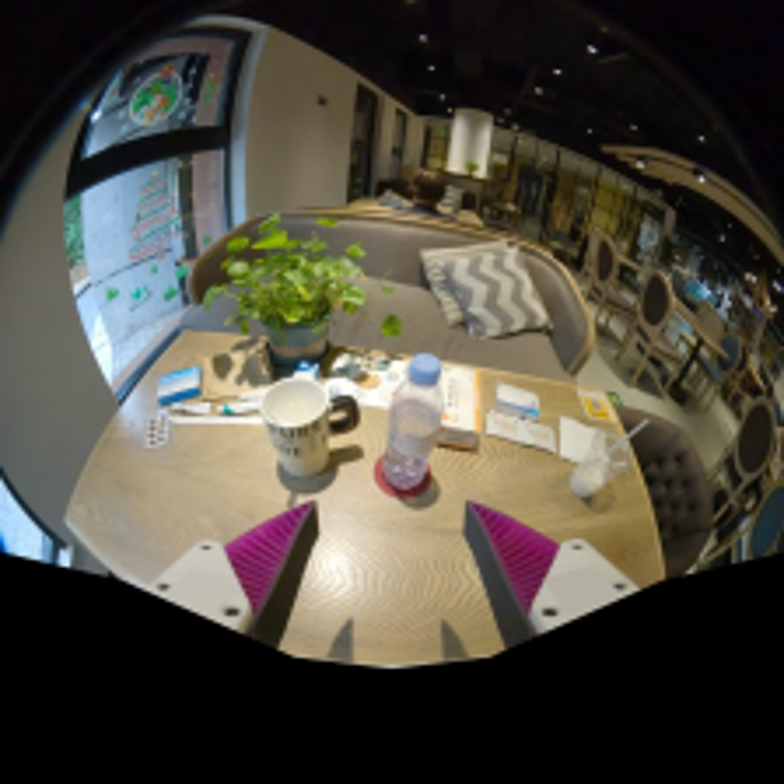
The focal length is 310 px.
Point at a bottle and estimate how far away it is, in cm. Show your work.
Pixel: (418, 404)
Endpoints: (389, 415), (440, 428)
Size in pixels = √((440 - 389)² + (428 - 415)²) = 53 px
Real size ≈ 5.9 cm
Distance = focal length · real size / size in pixels = 310 · 5.9 / 53 = 34.5 cm
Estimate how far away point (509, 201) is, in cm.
474.3
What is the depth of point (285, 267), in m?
0.503
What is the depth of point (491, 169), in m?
4.432
